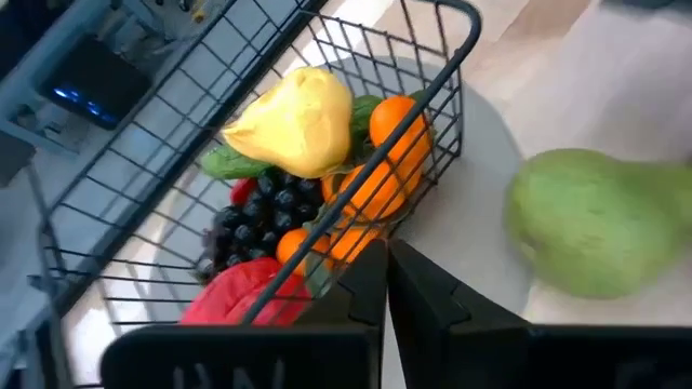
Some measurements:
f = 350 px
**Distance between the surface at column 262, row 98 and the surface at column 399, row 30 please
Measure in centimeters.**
20.7 cm

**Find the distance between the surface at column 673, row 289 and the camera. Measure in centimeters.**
19.3 cm

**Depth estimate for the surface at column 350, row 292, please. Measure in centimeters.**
7.0 cm

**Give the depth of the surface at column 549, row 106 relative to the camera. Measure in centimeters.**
26.9 cm

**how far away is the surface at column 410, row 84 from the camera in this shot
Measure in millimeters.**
337 mm

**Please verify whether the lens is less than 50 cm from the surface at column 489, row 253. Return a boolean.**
true

